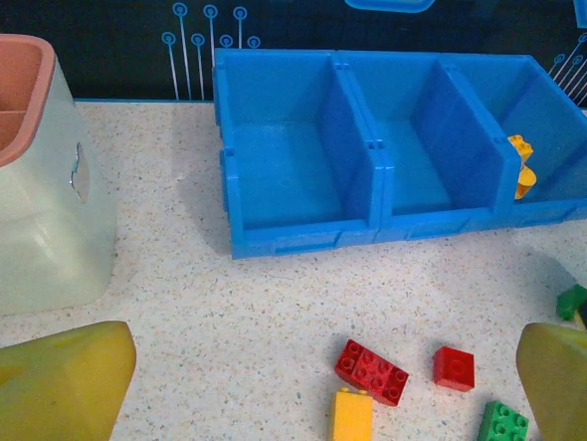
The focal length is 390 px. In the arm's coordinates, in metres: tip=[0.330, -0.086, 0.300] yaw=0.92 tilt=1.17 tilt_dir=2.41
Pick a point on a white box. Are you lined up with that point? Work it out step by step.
White box: at (40, 222)
Going straight down, the gripper lands: below the image
Gap right in the image ~ -0.168 m
Gap up in the image ~ 0.118 m
Image right, in the arm's axes = (cos(yaw), sin(yaw)) = (cos(0.92), sin(0.92)) = (0.606, 0.796)
Image up, in the arm's axes = (-sin(yaw), cos(yaw)) = (-0.796, 0.606)
Move = gap right * image right + gap up * image up = -0.168 * (0.606, 0.796) + 0.118 * (-0.796, 0.606) = (-0.196, -0.062) m
New position = tip + move = (0.330, -0.086) + (-0.196, -0.062) = (0.134, -0.148) m
Distance to move = sqrt((-0.196)**2 + (-0.062)**2) = 0.206 m
Lined up (within 0.02 m)? 0.206 >= 0.02, so no
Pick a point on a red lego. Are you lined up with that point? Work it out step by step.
Red lego: at (371, 371)
Going straight down, the gripper lands: below the image
Gap right in the image ~ 0.093 m
Gap up in the image ~ 0.071 m
Image right, in the arm's axes = (cos(yaw), sin(yaw)) = (cos(0.92), sin(0.92)) = (0.606, 0.796)
Image up, in the arm's axes = (-sin(yaw), cos(yaw)) = (-0.796, 0.606)
Move = gap right * image right + gap up * image up = 0.093 * (0.606, 0.796) + 0.071 * (-0.796, 0.606) = (0.000, 0.117) m
New position = tip + move = (0.330, -0.086) + (0.000, 0.117) = (0.330, 0.031) m
Distance to move = sqrt(0.000**2 + 0.117**2) = 0.117 m
Lined up (within 0.02 m)? 0.117 >= 0.02, so no
